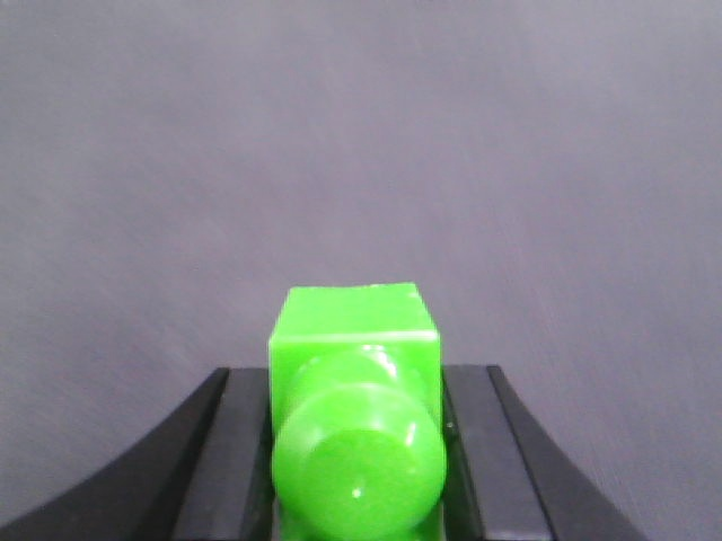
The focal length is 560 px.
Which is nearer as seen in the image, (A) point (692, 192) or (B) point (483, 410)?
(B) point (483, 410)

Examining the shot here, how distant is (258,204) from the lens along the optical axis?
0.382 metres

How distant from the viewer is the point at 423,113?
47.5cm

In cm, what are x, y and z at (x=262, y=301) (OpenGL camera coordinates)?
(-5.0, -3.3, -32.9)

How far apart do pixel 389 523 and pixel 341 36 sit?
1.740ft

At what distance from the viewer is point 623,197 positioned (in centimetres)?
42.0

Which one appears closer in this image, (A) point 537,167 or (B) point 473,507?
(B) point 473,507

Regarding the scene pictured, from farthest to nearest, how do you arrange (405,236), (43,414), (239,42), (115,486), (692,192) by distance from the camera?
1. (239,42)
2. (692,192)
3. (405,236)
4. (43,414)
5. (115,486)

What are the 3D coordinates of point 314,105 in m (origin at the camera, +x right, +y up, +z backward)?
(-0.028, 0.119, -0.471)

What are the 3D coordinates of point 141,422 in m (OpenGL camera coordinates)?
(-0.103, -0.089, -0.281)

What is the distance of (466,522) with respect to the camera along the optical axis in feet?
0.262

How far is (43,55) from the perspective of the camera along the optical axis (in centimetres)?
49.7

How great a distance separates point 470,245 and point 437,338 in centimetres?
28.0

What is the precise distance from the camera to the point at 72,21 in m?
0.539

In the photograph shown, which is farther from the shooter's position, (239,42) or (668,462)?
(239,42)

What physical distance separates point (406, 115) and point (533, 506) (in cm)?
42.3

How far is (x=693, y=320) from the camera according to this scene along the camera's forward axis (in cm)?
34.1

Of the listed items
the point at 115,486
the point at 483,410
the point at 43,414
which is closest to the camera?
the point at 115,486

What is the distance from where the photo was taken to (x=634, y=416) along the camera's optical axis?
297 millimetres

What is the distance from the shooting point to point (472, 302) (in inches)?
13.29

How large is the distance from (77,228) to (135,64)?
0.200 m

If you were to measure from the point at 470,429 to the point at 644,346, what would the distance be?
0.281m

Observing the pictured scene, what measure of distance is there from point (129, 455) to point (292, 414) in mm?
25
